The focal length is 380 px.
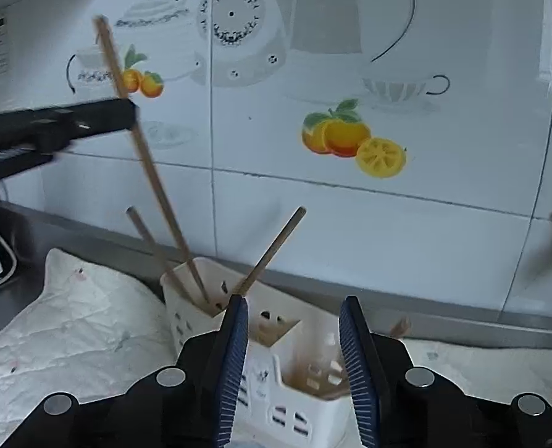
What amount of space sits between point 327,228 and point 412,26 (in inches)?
8.36

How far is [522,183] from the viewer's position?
29.3cm

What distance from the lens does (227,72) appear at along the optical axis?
0.356m

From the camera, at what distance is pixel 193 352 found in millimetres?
98

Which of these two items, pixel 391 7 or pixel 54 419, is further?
pixel 391 7

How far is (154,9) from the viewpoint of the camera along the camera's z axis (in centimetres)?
35.3

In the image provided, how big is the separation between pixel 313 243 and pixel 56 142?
293 millimetres

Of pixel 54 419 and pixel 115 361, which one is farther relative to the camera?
pixel 115 361

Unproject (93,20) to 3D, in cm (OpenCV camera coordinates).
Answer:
(-22.9, -24.9, 38.4)

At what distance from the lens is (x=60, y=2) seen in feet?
1.285

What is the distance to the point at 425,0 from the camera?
26.5 centimetres

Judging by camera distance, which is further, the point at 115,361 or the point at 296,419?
the point at 115,361

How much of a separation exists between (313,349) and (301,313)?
0.035 m

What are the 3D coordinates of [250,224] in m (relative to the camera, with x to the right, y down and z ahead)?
(-0.027, 0.000, 0.415)

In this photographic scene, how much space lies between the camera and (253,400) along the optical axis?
312 mm

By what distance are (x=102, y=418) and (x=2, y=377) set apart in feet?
1.490

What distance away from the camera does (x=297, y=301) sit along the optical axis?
32.6cm
